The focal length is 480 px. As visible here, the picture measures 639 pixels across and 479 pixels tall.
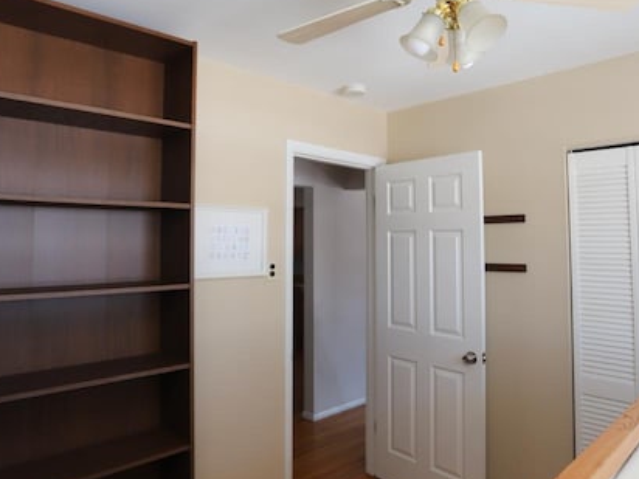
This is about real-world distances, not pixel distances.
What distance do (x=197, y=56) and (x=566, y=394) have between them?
94.9 inches

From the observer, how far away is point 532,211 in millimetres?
2612

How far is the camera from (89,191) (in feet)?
6.18

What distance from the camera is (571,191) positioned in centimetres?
248

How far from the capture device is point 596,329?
95.4 inches

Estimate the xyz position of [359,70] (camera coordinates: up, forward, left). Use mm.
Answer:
(880, 2448, -202)

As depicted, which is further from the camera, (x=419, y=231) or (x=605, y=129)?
(x=419, y=231)

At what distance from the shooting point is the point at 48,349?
1.78 m

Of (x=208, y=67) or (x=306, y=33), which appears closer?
(x=306, y=33)

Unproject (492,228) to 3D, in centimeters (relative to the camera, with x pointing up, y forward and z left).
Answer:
(7, 277, -97)

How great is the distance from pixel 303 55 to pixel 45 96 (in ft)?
3.70

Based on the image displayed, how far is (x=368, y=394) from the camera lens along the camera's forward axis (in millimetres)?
3251

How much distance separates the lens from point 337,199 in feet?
14.4

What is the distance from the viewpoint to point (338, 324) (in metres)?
4.39

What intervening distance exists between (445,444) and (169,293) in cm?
178

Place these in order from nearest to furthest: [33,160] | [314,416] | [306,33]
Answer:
[306,33] < [33,160] < [314,416]

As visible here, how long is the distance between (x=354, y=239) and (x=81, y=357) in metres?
3.01

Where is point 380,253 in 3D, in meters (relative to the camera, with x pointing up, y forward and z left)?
(-0.08, 3.08, -0.38)

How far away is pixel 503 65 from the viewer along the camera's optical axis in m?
2.41

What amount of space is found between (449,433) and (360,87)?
6.51 feet

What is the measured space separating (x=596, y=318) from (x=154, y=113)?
2.30 meters

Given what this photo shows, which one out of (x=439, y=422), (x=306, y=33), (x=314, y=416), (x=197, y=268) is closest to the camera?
(x=306, y=33)
